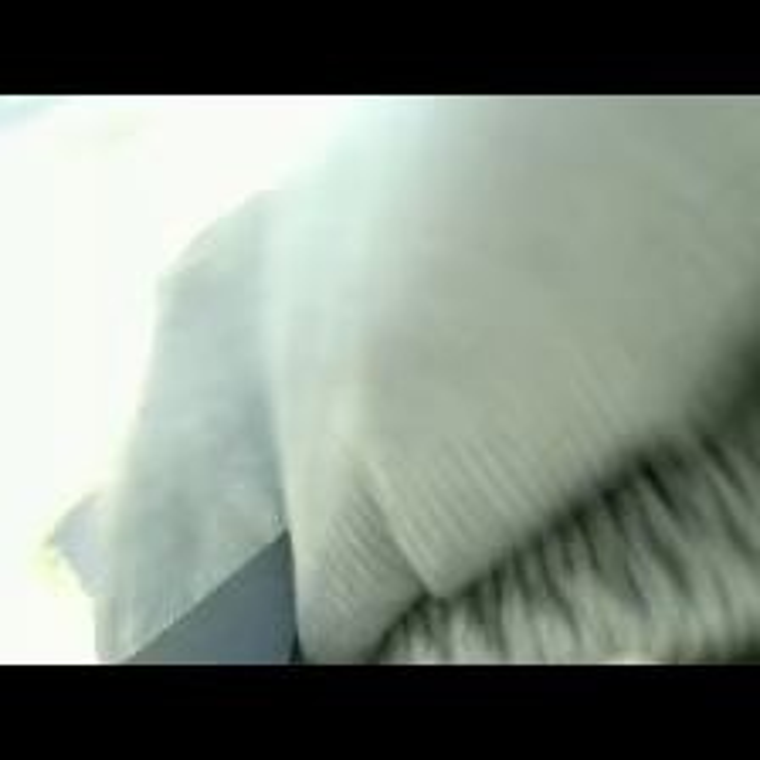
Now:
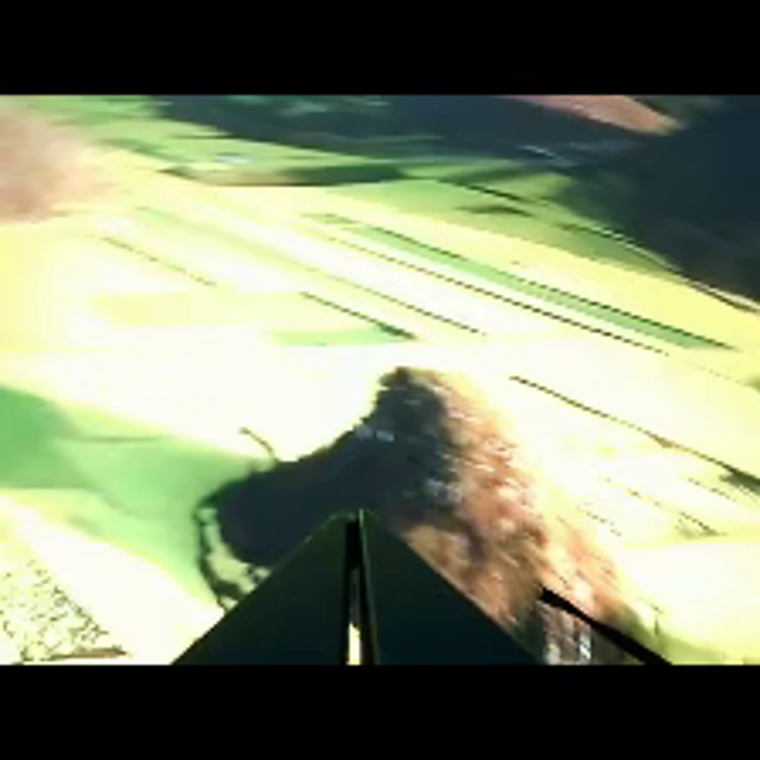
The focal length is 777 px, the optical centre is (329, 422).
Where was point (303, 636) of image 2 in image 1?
on the gripper
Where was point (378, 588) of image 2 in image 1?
on the gripper
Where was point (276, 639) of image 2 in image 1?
on the gripper
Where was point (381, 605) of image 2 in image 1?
on the gripper
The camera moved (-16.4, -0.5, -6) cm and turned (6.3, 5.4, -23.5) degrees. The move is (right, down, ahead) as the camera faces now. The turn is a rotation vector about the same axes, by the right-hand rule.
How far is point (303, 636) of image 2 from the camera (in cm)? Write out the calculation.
Match in image 1: it moves with the camera, so can't triangulate
Depth by eye ~ 11.0 cm
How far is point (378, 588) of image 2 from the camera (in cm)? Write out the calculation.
Match in image 1: it moves with the camera, so can't triangulate
Depth by eye ~ 12.7 cm
